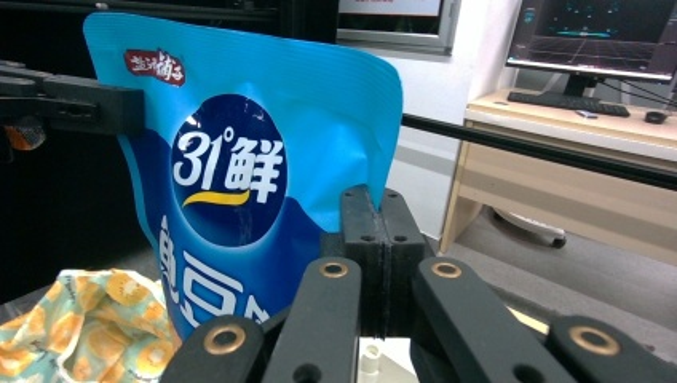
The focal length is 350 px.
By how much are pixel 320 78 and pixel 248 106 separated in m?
0.051

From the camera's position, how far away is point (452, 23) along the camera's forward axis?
1318 millimetres

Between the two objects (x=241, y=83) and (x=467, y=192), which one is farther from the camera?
(x=467, y=192)

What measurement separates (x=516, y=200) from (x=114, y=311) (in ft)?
4.711

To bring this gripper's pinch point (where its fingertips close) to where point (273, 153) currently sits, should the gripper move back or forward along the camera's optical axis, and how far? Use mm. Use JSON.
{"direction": "forward", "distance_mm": 34}

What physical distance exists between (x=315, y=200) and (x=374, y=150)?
3.2 cm

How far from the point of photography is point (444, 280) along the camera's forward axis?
0.216 ft

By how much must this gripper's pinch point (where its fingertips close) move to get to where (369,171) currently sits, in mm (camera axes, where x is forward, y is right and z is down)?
(3, 2, -13)

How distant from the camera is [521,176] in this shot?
4.558 ft

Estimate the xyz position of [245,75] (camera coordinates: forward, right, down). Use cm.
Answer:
(15.1, -4.0, -5.0)

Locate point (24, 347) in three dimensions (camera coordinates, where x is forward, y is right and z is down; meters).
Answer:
(0.373, -0.338, 0.169)

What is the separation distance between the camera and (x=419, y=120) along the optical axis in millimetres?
1216

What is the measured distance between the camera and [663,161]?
105.7 centimetres

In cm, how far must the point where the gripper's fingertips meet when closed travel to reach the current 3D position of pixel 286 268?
5.5

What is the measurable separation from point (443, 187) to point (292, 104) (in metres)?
1.534

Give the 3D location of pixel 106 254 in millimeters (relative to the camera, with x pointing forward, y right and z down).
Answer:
(1365, -916, 251)

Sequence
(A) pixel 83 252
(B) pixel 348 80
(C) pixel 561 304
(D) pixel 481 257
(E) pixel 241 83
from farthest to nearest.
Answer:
1. (D) pixel 481 257
2. (C) pixel 561 304
3. (A) pixel 83 252
4. (E) pixel 241 83
5. (B) pixel 348 80

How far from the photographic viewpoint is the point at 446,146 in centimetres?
150.9

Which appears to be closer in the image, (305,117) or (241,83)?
(305,117)

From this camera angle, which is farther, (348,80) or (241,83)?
(241,83)

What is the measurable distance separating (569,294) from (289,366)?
181.1 cm

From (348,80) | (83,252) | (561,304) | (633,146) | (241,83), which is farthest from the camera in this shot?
(561,304)

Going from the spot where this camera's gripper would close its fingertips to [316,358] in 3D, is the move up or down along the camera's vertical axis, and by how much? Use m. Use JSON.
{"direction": "down", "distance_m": 0.017}

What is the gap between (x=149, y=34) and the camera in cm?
16.6

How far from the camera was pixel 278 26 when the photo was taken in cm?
142.2

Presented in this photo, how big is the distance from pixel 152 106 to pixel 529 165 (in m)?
1.457

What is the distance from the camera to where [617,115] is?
1300mm
